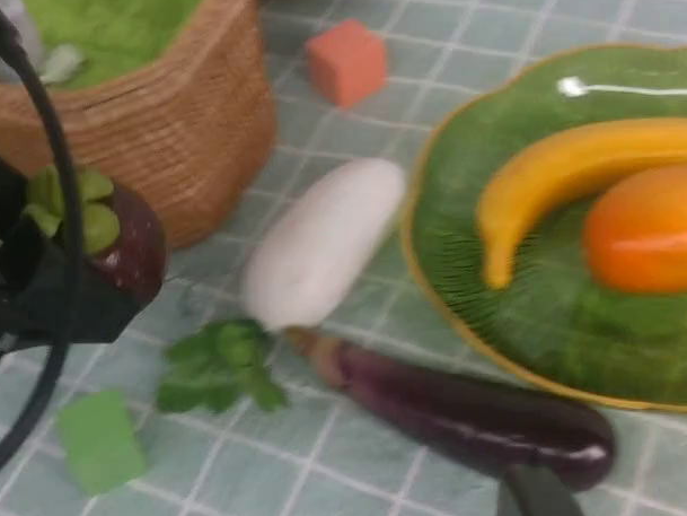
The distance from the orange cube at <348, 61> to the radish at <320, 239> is 16.5 centimetres.
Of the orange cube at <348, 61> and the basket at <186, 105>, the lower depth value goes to the basket.
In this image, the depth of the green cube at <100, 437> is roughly 49.3 centimetres.
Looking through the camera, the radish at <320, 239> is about 54.2 centimetres away.
